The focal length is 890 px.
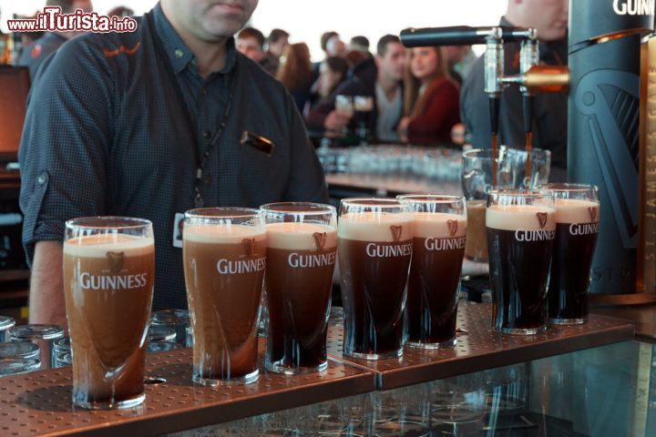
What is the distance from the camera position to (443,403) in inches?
47.5

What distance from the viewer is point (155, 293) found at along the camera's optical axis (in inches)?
92.3

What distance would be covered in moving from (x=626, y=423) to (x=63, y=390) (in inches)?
28.9

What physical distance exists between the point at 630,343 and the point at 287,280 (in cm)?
63

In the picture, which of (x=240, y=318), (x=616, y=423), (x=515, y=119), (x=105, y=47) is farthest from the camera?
(x=515, y=119)

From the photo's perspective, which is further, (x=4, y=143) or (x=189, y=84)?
(x=4, y=143)

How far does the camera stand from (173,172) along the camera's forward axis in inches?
92.7

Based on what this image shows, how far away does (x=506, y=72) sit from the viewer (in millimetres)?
3771

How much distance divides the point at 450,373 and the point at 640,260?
622 millimetres

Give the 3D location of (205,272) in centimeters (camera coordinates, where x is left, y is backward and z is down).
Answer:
(14, -100, 6)

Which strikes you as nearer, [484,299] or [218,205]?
[484,299]

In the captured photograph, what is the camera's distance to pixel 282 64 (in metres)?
8.19

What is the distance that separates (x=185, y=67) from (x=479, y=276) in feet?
3.40

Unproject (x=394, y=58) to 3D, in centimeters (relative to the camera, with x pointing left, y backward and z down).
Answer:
(-59, -799, -143)

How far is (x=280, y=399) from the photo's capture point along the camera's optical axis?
1022 mm

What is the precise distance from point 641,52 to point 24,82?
294 centimetres

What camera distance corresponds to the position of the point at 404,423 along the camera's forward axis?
1.15 m

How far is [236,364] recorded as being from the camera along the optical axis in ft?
3.42

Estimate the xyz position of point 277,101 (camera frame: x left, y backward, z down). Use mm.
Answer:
(149, -2633, -345)

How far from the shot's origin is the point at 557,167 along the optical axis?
362cm

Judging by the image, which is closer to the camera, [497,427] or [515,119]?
[497,427]

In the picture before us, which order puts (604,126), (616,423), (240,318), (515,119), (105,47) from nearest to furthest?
(240,318) < (616,423) < (604,126) < (105,47) < (515,119)

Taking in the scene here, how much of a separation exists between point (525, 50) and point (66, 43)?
120 cm
